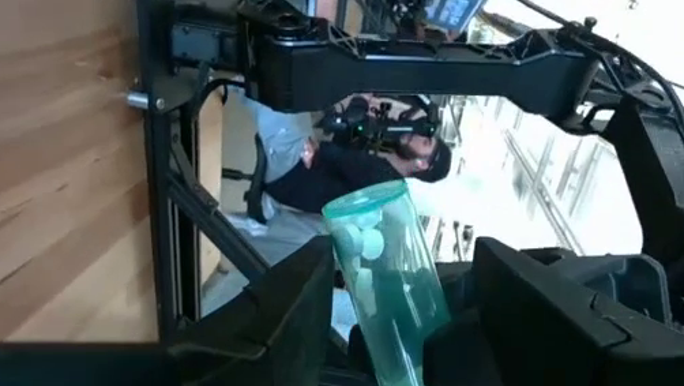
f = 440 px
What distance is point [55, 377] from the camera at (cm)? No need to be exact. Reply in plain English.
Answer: The z-distance from the camera to point [55, 377] is 4 centimeters.
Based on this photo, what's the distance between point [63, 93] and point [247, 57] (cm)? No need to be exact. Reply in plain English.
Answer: Measured point to point, point [63, 93] and point [247, 57] are 14 centimeters apart.
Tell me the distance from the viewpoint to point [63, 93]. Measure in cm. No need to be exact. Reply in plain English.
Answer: Along the camera's viewing axis, point [63, 93] is 31 centimeters out.
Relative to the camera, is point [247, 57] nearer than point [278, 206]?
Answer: Yep.
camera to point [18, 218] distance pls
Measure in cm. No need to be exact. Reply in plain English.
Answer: The range from the camera to point [18, 218] is 30 centimeters.
